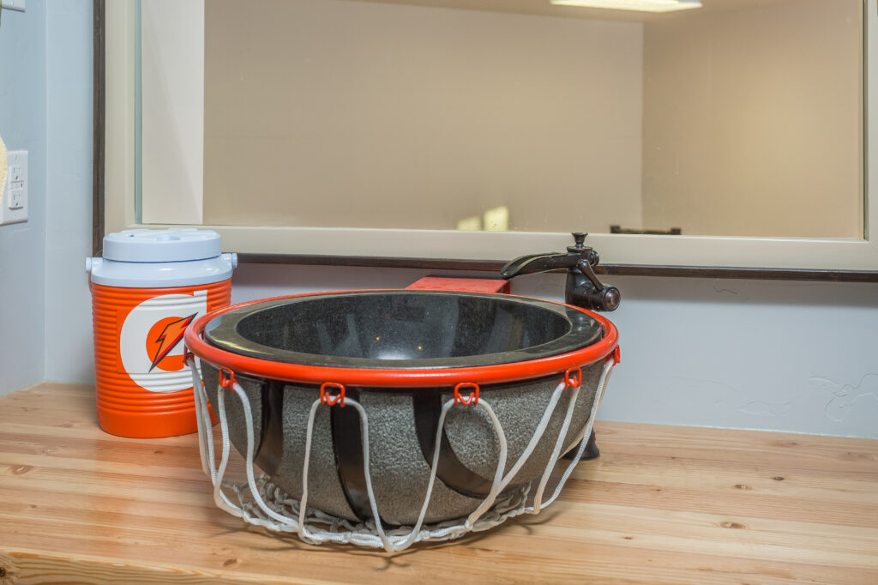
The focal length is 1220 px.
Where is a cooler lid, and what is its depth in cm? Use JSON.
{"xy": [161, 245], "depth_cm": 163.6}
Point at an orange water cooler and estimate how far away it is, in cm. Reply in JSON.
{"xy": [151, 325], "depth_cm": 163.6}
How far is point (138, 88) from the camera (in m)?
1.86
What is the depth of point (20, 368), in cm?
189.4
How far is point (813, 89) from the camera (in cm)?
170.7
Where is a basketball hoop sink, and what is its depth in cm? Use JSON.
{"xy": [403, 399], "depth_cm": 122.3}
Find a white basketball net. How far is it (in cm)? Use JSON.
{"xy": [373, 533], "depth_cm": 132.9}
